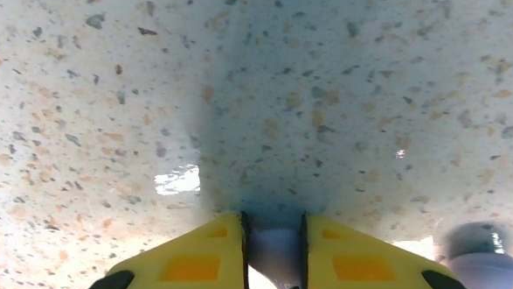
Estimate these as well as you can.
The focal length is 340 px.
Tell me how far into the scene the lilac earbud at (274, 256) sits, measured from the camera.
84 mm

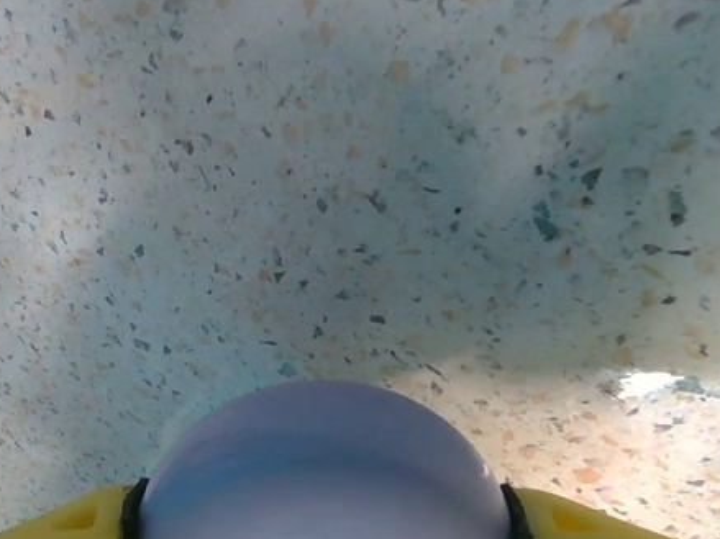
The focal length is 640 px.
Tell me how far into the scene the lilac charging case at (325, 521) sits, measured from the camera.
69 mm

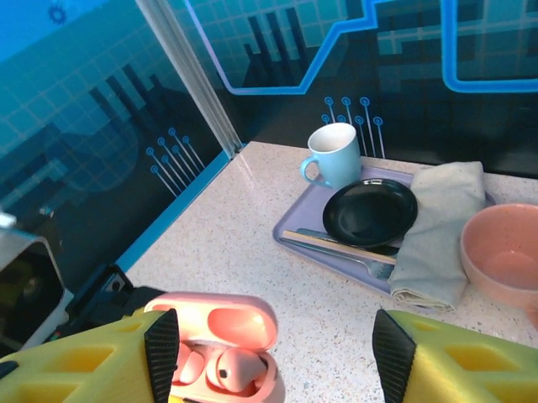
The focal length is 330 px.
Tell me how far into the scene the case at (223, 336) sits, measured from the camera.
133 mm

